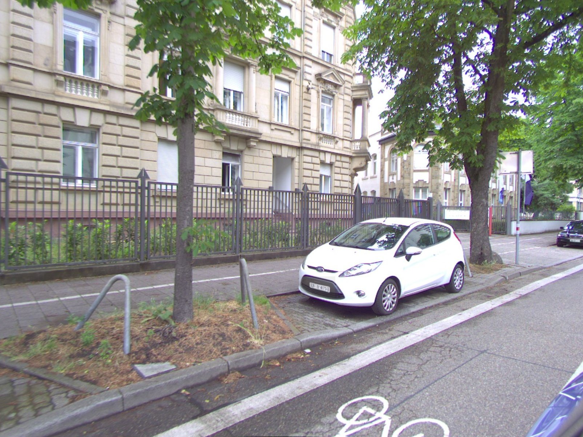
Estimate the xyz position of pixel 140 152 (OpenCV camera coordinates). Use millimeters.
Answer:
(-5734, -2410, 13479)

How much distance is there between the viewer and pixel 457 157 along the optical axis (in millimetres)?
10580

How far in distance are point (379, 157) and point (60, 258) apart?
101ft

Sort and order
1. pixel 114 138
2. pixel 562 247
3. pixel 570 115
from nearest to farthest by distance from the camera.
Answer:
pixel 114 138
pixel 562 247
pixel 570 115

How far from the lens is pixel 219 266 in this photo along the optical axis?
348 inches

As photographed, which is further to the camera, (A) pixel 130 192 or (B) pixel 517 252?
(B) pixel 517 252

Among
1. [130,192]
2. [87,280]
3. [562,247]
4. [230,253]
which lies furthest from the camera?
[562,247]

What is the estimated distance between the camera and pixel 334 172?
2098 cm

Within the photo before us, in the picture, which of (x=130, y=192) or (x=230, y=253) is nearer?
(x=130, y=192)

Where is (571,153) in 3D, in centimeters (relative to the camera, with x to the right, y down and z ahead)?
(1676, -376, 2219)

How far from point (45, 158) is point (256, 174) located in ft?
28.3

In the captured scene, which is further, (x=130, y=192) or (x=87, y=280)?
(x=130, y=192)

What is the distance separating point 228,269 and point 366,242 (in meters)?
3.51

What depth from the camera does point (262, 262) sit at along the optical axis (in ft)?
31.9

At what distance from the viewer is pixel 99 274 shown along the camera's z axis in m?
7.23

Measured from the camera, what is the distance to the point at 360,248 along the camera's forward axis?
20.1 ft

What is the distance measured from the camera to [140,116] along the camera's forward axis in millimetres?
4563

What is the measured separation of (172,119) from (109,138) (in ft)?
32.7

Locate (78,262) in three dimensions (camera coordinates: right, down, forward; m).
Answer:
(-5.09, 1.02, 8.51)

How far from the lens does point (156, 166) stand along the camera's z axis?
1407 centimetres

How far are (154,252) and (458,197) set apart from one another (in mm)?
28957

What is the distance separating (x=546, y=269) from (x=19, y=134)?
53.4 feet

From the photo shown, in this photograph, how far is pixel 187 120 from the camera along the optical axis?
420cm
